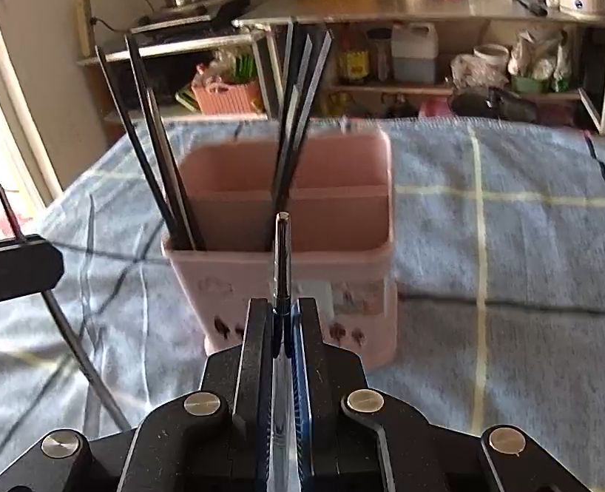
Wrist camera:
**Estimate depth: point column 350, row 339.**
0.312 meters

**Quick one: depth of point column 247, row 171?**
0.334 meters

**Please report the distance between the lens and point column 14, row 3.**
1.094 meters

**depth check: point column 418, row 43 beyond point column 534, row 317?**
yep

